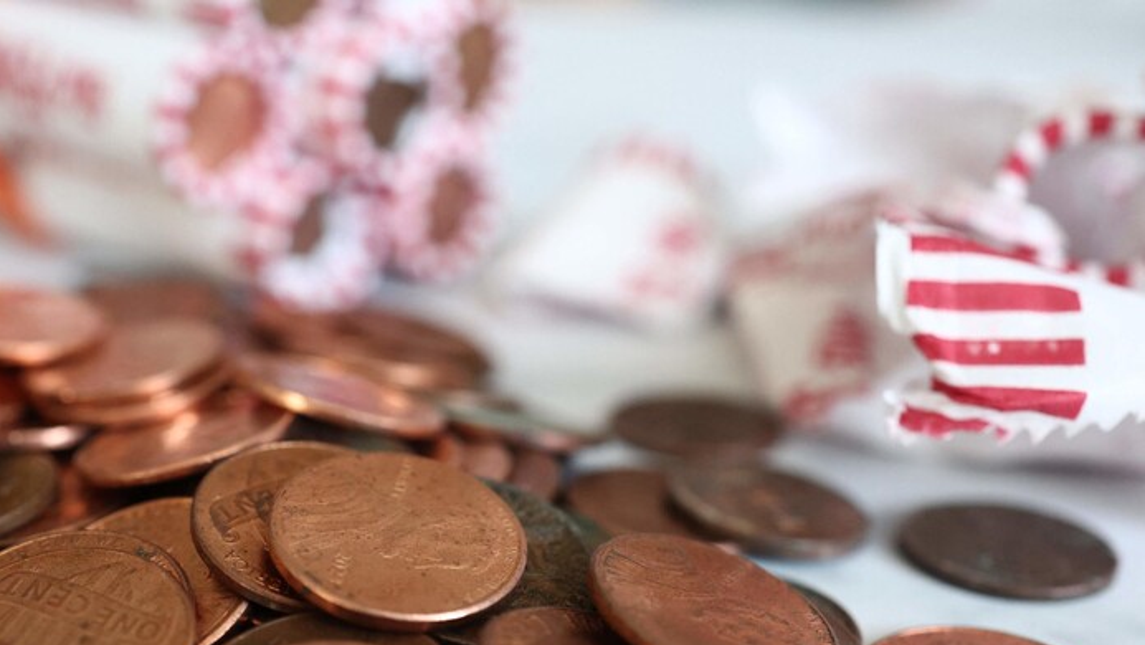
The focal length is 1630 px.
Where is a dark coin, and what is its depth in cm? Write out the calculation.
Position in the image: (1007, 551)
Edge pixels: (897, 535), (1114, 569)
Size in the image = sqrt((1114 - 897)**2 + (569 - 535)**2) = 220 px
Physical size ~ 1.8 cm
Depth = focal length * physical size / size in the image = 1630 * 1.8 / 220 = 13.3 cm
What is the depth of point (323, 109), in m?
0.17
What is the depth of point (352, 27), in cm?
16.7
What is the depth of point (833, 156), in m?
0.18
